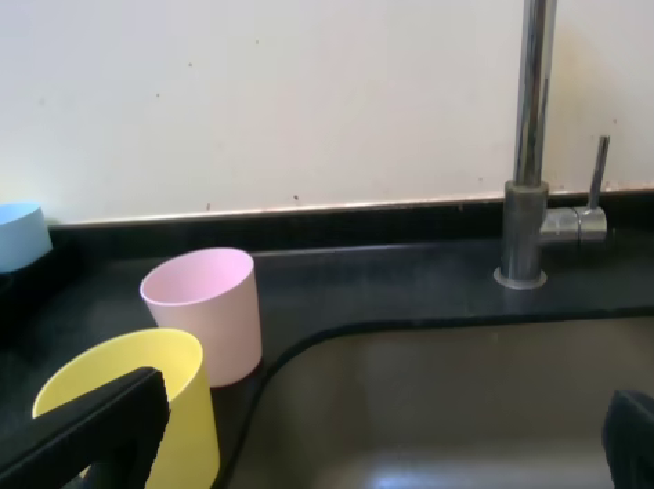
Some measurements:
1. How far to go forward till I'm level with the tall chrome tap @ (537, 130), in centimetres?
29.7cm
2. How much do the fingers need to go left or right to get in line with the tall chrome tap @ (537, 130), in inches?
right 4.6in
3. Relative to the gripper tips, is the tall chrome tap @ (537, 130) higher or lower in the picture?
higher
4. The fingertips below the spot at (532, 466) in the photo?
no
